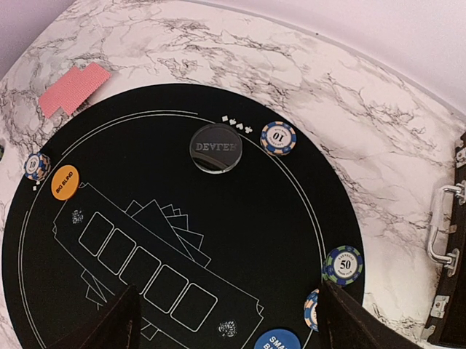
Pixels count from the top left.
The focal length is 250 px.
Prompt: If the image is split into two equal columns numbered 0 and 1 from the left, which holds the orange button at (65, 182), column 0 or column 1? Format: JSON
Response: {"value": "column 0"}

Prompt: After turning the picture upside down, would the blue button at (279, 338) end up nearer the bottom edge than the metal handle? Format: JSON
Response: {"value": "no"}

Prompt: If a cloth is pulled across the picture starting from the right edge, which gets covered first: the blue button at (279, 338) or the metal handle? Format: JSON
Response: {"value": "the metal handle"}

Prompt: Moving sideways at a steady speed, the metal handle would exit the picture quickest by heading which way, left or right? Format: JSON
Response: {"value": "right"}

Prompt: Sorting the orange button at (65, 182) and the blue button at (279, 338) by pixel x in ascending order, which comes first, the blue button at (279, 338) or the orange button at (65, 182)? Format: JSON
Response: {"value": "the orange button"}

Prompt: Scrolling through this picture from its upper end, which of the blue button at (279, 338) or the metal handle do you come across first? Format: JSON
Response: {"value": "the metal handle"}

